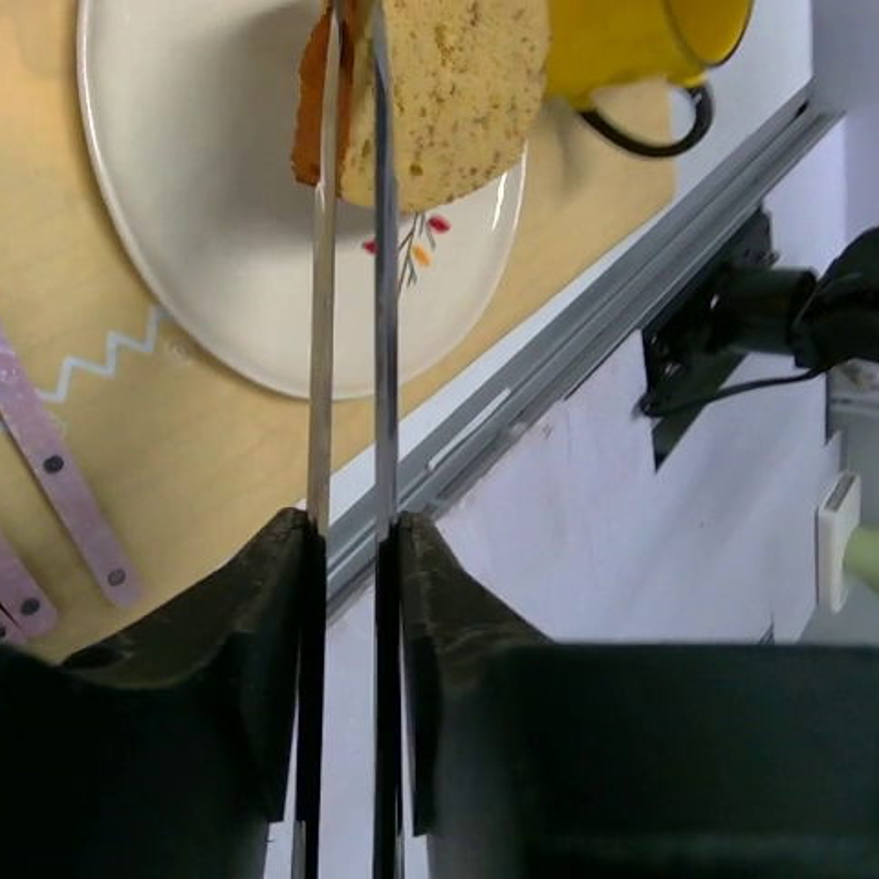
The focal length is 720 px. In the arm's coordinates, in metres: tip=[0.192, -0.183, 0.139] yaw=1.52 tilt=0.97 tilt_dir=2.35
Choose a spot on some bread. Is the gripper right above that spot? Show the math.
Bread: at (464, 55)
Spot straight below the gripper: (101, 437)
Gap right in the image ~ 0.102 m
Gap up in the image ~ 0.121 m
Image right, in the arm's axes = (cos(yaw), sin(yaw)) = (cos(1.52), sin(1.52)) = (0.051, 0.999)
Image up, in the arm's axes = (-sin(yaw), cos(yaw)) = (-0.999, 0.051)
Move = gap right * image right + gap up * image up = 0.102 * (0.051, 0.999) + 0.121 * (-0.999, 0.051) = (-0.116, 0.108) m
Goal = tip + move = (0.192, -0.183) + (-0.116, 0.108) = (0.076, -0.075) m
Length of the move = sqrt((-0.116)**2 + 0.108**2) = 0.158 m
Lined up (within 0.02 m)? 0.158 >= 0.02, so no
